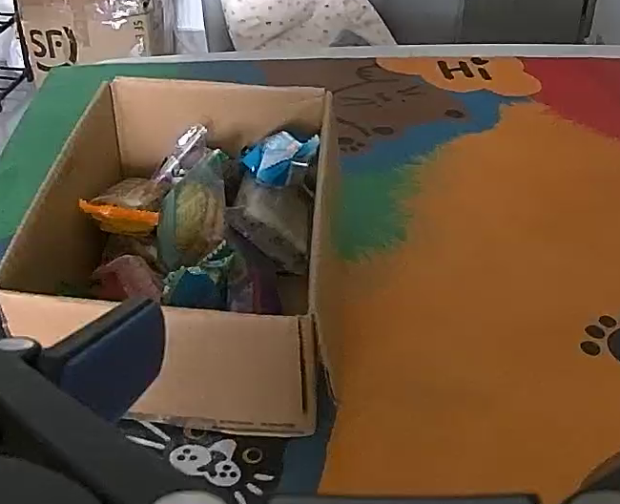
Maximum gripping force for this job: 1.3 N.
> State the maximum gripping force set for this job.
1.3 N
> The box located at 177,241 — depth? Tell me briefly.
41.3 cm.
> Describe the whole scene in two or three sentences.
An open cardboard box holding several small wrapped packets sits on a brightly painted surface with orange, green, blue and red areas. Cartoon animals, a paw print and the word "Hi" decorate the surface. Dark gripper parts show along the lower edge, and another cardboard carton stands in the background.
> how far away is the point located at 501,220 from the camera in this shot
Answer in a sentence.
It's 51.5 cm away.
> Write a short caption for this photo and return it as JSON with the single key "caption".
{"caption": "An open carton of wrapped packets on a colorful painted surface"}
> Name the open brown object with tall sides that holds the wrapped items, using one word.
Box
